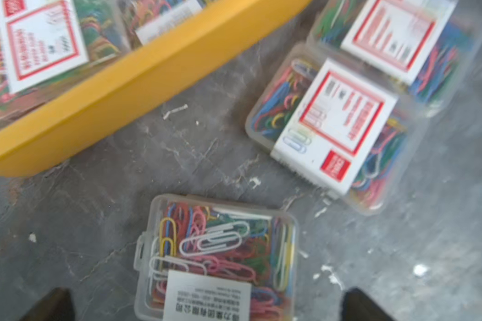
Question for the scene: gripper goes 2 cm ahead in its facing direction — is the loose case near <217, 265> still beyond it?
yes

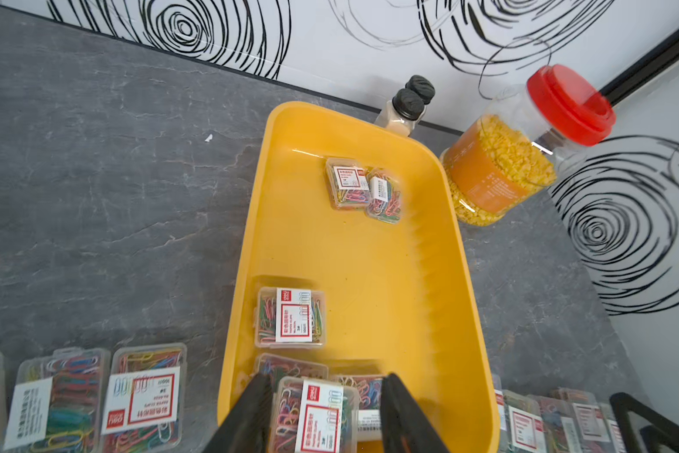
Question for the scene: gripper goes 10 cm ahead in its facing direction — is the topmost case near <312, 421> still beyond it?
no

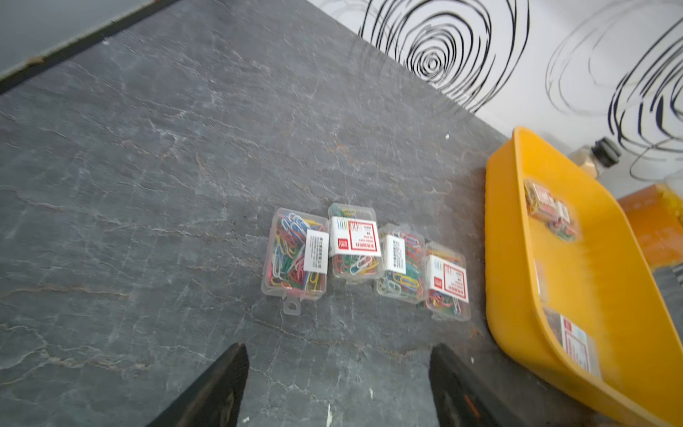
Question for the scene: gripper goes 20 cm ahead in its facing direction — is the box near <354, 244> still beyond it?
no

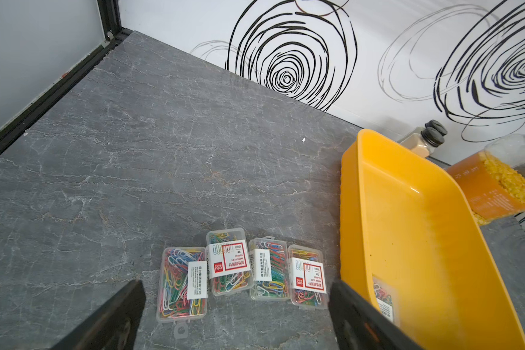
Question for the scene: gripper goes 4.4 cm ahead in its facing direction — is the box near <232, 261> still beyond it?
yes

